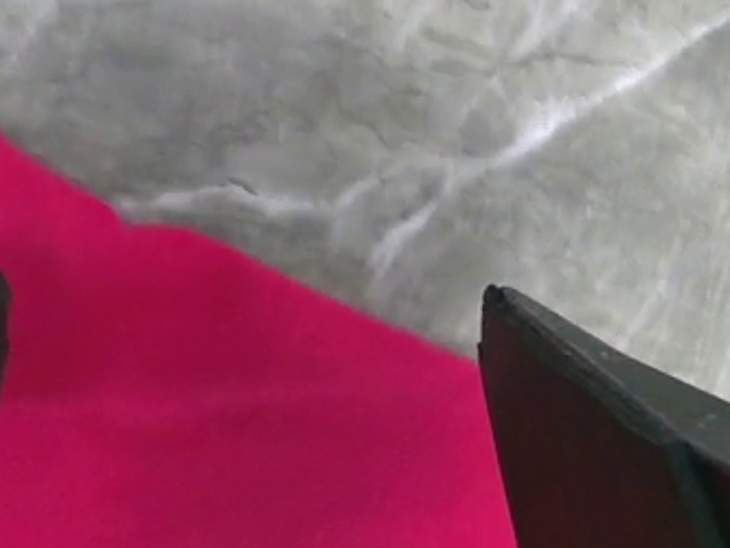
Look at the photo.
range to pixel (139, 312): 187 mm
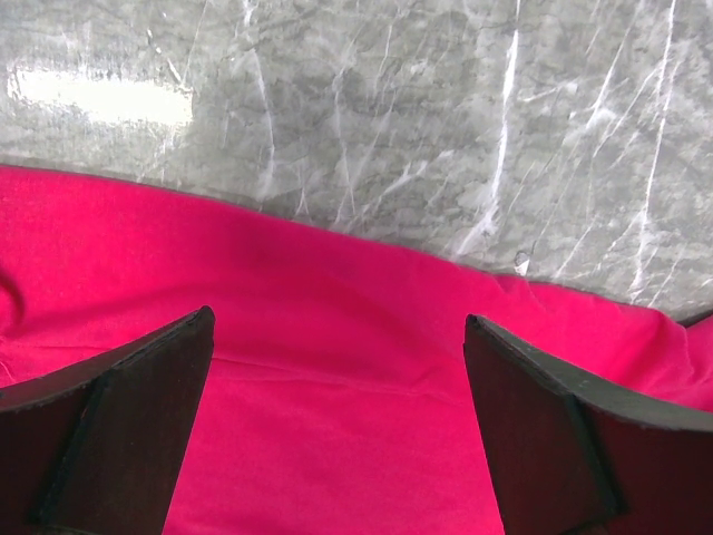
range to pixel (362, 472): 274 mm
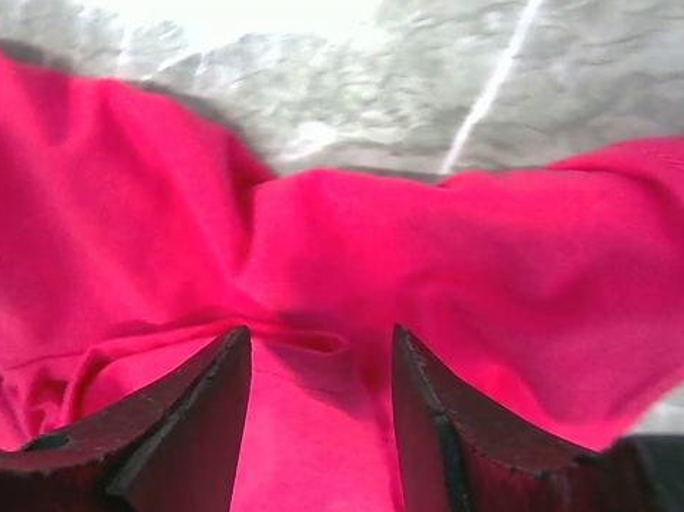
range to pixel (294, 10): 162 mm
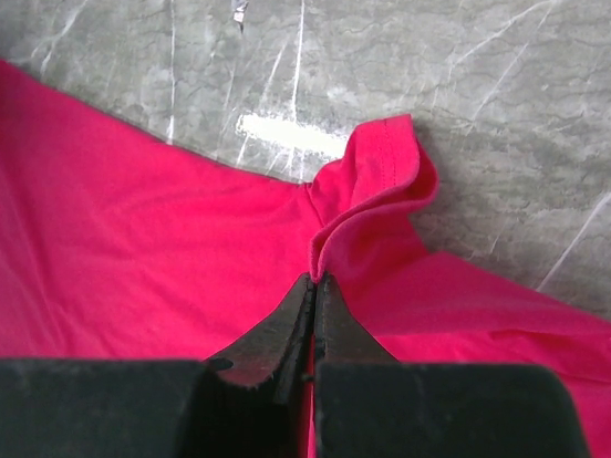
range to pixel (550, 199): 215 mm
